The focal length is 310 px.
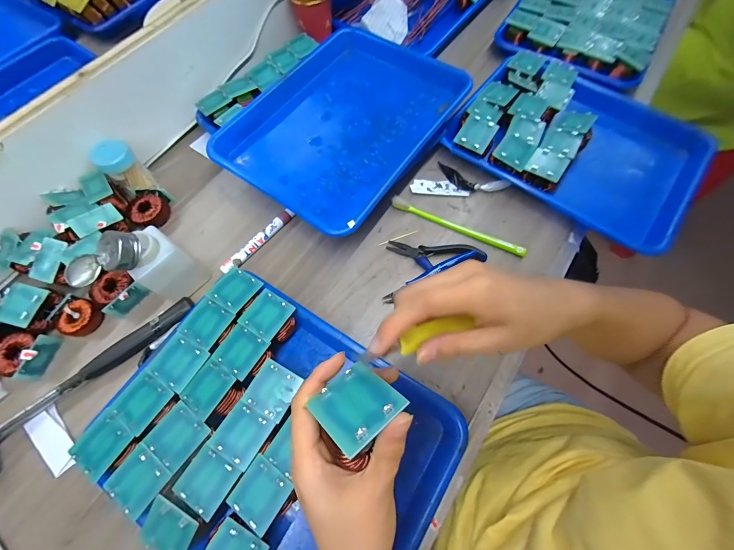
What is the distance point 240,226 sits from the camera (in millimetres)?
448

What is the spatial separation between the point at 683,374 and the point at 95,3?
1.025 m

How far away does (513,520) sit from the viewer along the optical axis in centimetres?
28.2

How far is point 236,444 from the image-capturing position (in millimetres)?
293

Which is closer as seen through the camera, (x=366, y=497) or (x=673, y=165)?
(x=366, y=497)

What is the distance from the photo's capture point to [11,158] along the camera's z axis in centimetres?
35.9

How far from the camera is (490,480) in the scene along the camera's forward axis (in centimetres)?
33.4

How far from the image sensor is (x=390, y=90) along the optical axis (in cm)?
49.6

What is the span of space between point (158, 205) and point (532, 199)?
1.728 feet

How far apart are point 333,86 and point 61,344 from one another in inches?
20.47

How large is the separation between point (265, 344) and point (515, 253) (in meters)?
0.329

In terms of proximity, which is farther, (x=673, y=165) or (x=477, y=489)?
(x=673, y=165)

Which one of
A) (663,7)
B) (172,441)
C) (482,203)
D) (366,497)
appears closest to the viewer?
(366,497)

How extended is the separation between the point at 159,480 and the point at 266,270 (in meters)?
0.239

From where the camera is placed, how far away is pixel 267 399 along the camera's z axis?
309 millimetres

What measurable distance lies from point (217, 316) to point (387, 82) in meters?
0.434

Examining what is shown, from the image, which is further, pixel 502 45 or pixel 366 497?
pixel 502 45

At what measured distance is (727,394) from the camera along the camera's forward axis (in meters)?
0.222

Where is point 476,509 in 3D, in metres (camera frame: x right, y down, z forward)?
(0.114, 0.244, 0.326)

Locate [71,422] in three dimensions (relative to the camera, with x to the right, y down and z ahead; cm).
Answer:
(-33.3, 16.7, 35.1)

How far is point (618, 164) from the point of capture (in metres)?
0.514

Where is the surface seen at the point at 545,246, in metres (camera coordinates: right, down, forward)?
(0.242, -0.038, 0.423)

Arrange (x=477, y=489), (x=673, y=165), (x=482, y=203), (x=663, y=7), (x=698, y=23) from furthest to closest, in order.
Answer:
(x=698, y=23), (x=663, y=7), (x=673, y=165), (x=482, y=203), (x=477, y=489)
